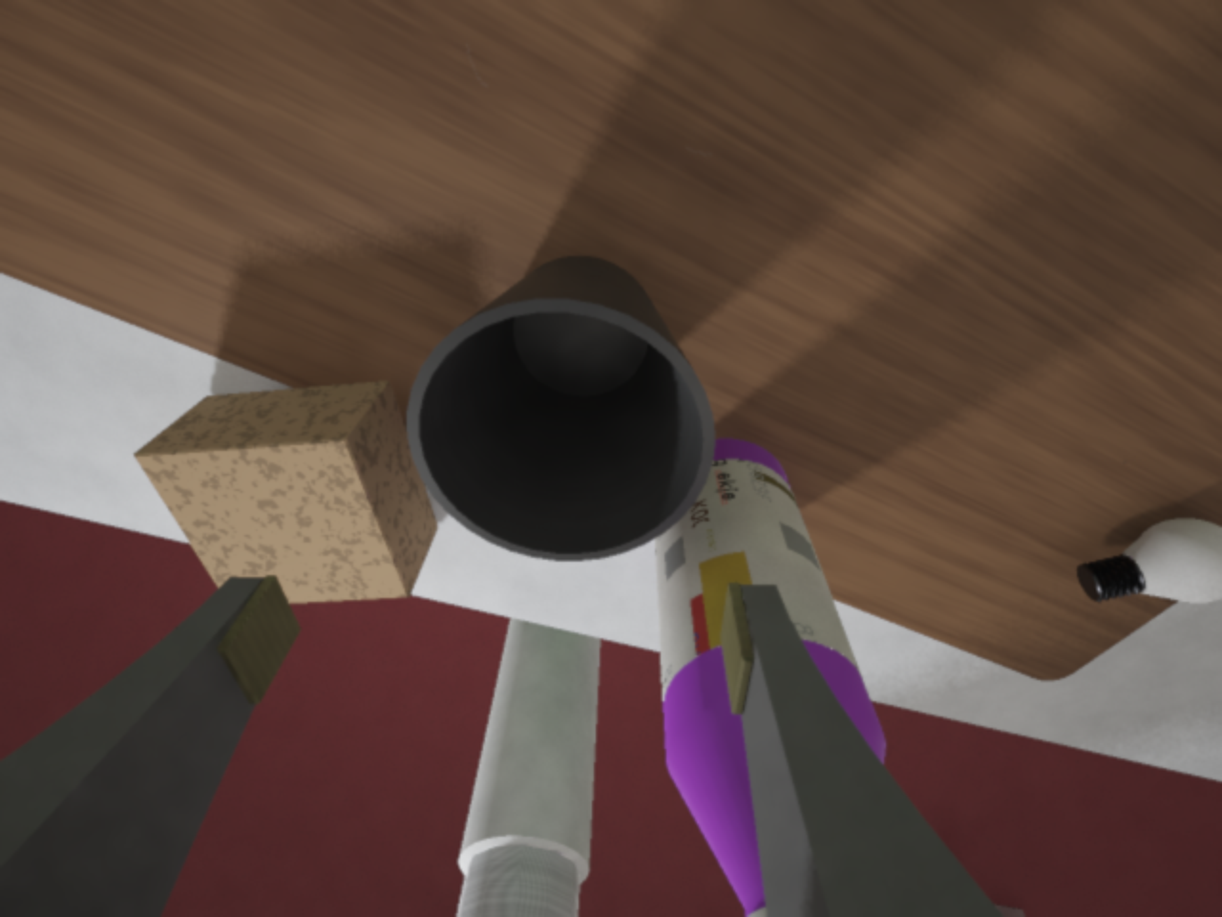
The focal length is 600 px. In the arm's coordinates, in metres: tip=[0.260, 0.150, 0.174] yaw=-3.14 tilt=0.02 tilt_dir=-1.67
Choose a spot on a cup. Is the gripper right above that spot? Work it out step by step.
Cup: pixel (564, 417)
Where the gripper would land: (570, 317)
Gap right in the image ≈ -0.002 m
Gap up in the image ≈ -0.033 m
Image right, in the arm's axes = (cos(yaw), sin(yaw)) = (cos(-3.14), sin(-3.14)) = (-1.000, -0.002)
Image up, in the arm's axes = (-sin(yaw), cos(yaw)) = (0.002, -1.000)
Move = gap right × image right + gap up × image up = -0.002 × (-1.000, -0.002) + (-0.033) × (0.002, -1.000) = (0.002, 0.033) m
Goal = tip + move = (0.260, 0.150) + (0.002, 0.033) = (0.262, 0.183) m
Length of the move = √(0.002² + 0.033²) = 0.033 m
Lined up (within 0.02 m)? 0.033 ≥ 0.02, so no
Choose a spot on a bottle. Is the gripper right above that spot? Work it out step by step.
Bottle: pixel (692, 589)
Where the gripper would land: (570, 317)
Gap right in the image ≈ 0.041 m
Gap up in the image ≈ -0.059 m
Image right, in the arm's axes = (cos(yaw), sin(yaw)) = (cos(-3.14), sin(-3.14)) = (-1.000, -0.002)
Image up, in the arm's axes = (-sin(yaw), cos(yaw)) = (0.002, -1.000)
Move = gap right × image right + gap up × image up = 0.041 × (-1.000, -0.002) + (-0.059) × (0.002, -1.000) = (-0.041, 0.059) m
Goal = tip + move = (0.260, 0.150) + (-0.041, 0.059) = (0.219, 0.209) m
Length of the move = √((-0.041)² + 0.059²) = 0.072 m
Lined up (within 0.02 m)? 0.072 ≥ 0.02, so no
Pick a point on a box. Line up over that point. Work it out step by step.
Box: pixel (298, 490)
Where the gripper would land: (570, 317)
Gap right in the image ≈ -0.092 m
Gap up in the image ≈ -0.048 m
Image right, in the arm's axes = (cos(yaw), sin(yaw)) = (cos(-3.14), sin(-3.14)) = (-1.000, -0.002)
Image up, in the arm's axes = (-sin(yaw), cos(yaw)) = (0.002, -1.000)
Move = gap right × image right + gap up × image up = -0.092 × (-1.000, -0.002) + (-0.048) × (0.002, -1.000) = (0.092, 0.048) m
Goal = tip + move = (0.260, 0.150) + (0.092, 0.048) = (0.352, 0.198) m
Length of the move = √(0.092² + 0.048²) = 0.104 m
Lined up before the move (within 0.02 m)? 0.104 ≥ 0.02, so no
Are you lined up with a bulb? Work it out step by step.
Bulb: pixel (1161, 564)
Where the gripper would land: (570, 317)
Gap right in the image ≈ 0.235 m
Gap up in the image ≈ -0.094 m
Image right, in the arm's axes = (cos(yaw), sin(yaw)) = (cos(-3.14), sin(-3.14)) = (-1.000, -0.002)
Image up, in the arm's axes = (-sin(yaw), cos(yaw)) = (0.002, -1.000)
Move = gap right × image right + gap up × image up = 0.235 × (-1.000, -0.002) + (-0.094) × (0.002, -1.000) = (-0.235, 0.094) m
Goal = tip + move = (0.260, 0.150) + (-0.235, 0.094) = (0.025, 0.244) m
Length of the move = √((-0.235)² + 0.094²) = 0.253 m
Lined up (within 0.02 m)? 0.253 ≥ 0.02, so no
